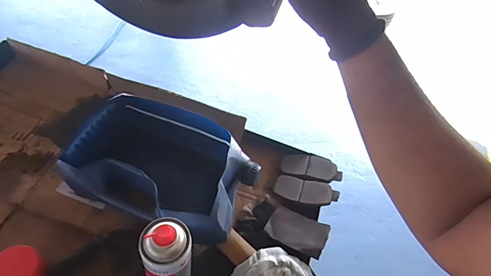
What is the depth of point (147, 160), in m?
0.568
